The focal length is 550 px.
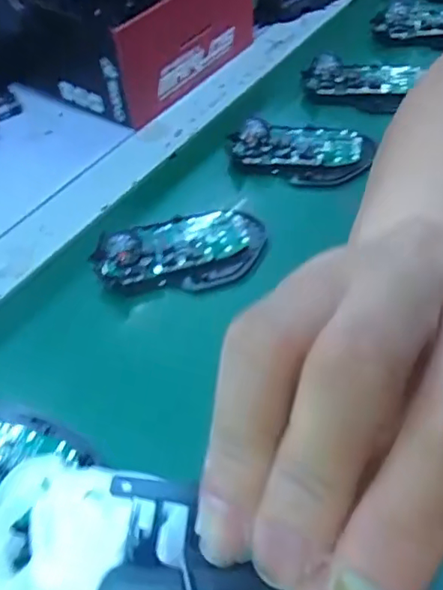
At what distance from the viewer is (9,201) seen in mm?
472

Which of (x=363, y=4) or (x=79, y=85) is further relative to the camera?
(x=363, y=4)

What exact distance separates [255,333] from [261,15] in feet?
1.99

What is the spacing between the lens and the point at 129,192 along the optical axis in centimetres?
45.2

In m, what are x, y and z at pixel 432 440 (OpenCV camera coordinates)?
(0.037, 0.025, 0.094)

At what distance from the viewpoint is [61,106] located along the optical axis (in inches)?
21.45

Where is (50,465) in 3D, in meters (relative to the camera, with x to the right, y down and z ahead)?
(-0.049, 0.049, 0.157)

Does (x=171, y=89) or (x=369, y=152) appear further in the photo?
(x=171, y=89)

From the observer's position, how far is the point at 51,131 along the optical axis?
1.742ft

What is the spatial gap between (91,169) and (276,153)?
163 millimetres

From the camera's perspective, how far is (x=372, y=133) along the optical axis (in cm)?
44.6

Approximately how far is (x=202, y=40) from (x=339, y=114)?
15.2 centimetres

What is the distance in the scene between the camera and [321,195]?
0.42 m

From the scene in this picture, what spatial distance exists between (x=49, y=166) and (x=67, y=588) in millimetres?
427

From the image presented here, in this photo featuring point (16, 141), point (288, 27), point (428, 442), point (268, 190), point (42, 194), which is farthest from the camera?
point (288, 27)

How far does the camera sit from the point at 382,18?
1.839ft

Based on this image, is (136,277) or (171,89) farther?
(171,89)

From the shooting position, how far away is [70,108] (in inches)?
21.24

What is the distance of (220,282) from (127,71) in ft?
0.73

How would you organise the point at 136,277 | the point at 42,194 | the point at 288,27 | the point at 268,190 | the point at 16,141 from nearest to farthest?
1. the point at 136,277
2. the point at 268,190
3. the point at 42,194
4. the point at 16,141
5. the point at 288,27

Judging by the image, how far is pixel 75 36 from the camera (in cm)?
49.0

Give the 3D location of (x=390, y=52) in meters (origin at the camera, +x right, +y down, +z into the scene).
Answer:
(0.163, -0.232, 0.536)

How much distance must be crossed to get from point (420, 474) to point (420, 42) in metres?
0.55
